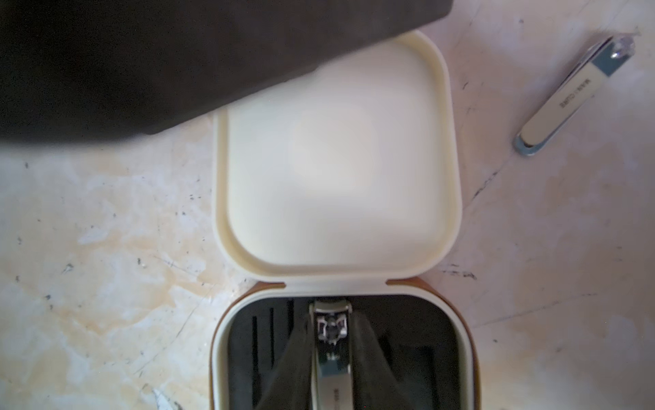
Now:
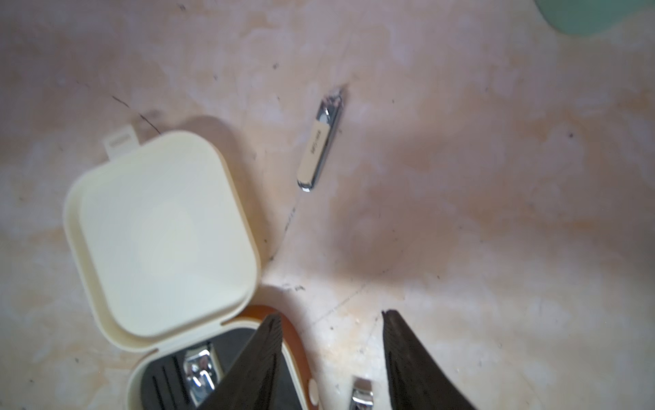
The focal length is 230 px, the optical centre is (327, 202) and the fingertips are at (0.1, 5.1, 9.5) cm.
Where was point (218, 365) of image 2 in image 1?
[357, 332]
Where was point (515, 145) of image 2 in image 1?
out of view
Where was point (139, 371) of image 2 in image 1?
[245, 305]
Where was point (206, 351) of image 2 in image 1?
[346, 309]
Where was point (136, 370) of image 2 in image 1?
[242, 303]
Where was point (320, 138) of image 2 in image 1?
[585, 90]
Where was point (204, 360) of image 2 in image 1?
[341, 320]
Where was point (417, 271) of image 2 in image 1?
[632, 309]
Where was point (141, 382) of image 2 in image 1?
[236, 317]
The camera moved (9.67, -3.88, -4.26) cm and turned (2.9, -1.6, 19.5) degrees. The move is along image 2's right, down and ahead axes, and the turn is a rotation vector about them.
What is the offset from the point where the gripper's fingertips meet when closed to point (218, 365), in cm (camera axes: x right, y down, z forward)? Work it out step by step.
Same point in image 1: (357, 332)
Lens distortion: small
Without the rotation = (357, 332) rotated by (-2.9, 1.6, -19.5) degrees = (410, 329)
Shift in x = 410 − 218 = 192 px
Pixels from centre = 410 − 327 = 83 px
Depth = (focal length × move right − pixels from centre × move ahead) / shift = (230 × 9.67 − 83 × (-4.26)) / 192 = (2224.1 − (-353.58)) / 192 = 2577.68 / 192 = 13.4 cm
Right of the camera ≈ -6.4 cm
Down from the camera ≈ 8.9 cm
Offset = (right, down, depth) − fingertips = (-6.4, 8.9, 13.4) − (0.1, 5.1, 9.5) = (-6.5, 3.8, 3.9) cm
Between the fingers? no
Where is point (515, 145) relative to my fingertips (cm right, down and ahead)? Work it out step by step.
Same point in image 1: out of view, so can't triangulate
Depth by eye ≈ 14.2 cm
Right of the camera ≈ 11.6 cm
Down from the camera ≈ -3.3 cm
Offset = (right, down, depth) − fingertips = (11.6, -3.3, 14.2) − (0.1, 5.1, 9.5) = (11.5, -8.4, 4.7) cm
Between the fingers? no
